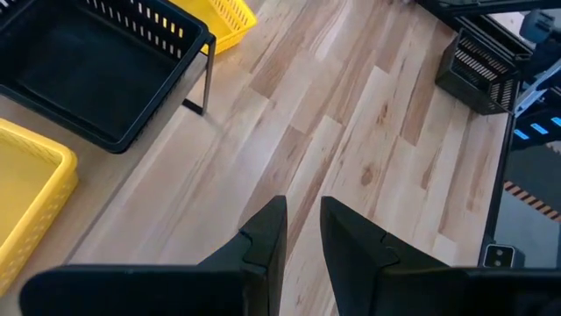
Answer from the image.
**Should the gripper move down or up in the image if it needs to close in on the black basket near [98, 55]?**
up

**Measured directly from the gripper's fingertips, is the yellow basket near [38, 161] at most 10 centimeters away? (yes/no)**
no

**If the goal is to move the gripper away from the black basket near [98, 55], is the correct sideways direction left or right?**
right

